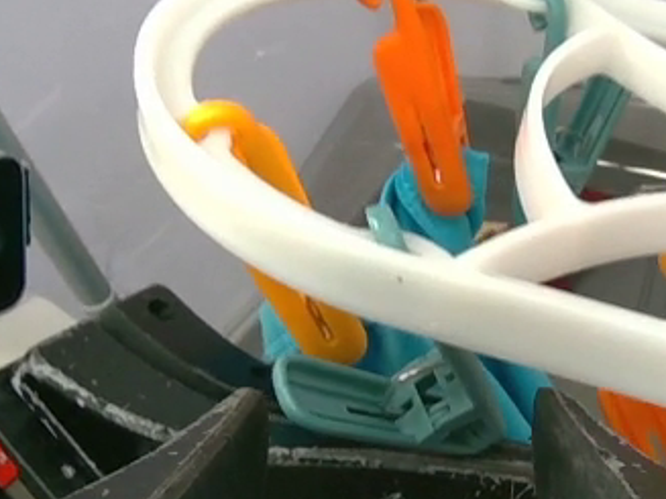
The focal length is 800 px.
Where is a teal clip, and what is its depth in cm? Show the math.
Location: (438, 406)
Edge pixels: (280, 400), (497, 400)
Size in pixels = 497 - 280 = 217 px
True size: about 4.7 cm
Depth = focal length * true size / size in pixels = 800 * 4.7 / 217 = 17.3 cm
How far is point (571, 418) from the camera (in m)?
0.123
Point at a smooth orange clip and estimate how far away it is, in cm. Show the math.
Location: (414, 56)
Edge pixels: (382, 92), (456, 76)
Size in pixels = sqrt((456 - 382)^2 + (92 - 76)^2) = 76 px
True size: about 2.0 cm
Depth = focal length * true size / size in pixels = 800 * 2.0 / 76 = 21.1 cm
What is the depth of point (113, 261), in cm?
74.4
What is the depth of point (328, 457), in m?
0.175
